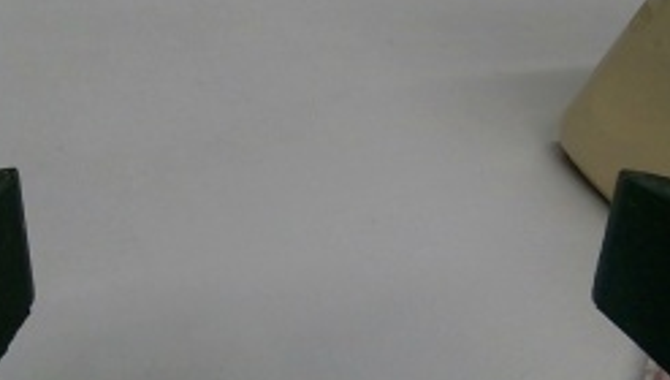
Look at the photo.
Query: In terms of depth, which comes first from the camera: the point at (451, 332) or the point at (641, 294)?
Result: The point at (641, 294).
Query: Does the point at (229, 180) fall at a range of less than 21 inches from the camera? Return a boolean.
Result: True
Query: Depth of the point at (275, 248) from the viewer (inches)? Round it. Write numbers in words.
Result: Nine inches.
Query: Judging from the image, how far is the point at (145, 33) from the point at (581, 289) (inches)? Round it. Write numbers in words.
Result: Nine inches.
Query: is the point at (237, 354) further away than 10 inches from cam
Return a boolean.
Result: False
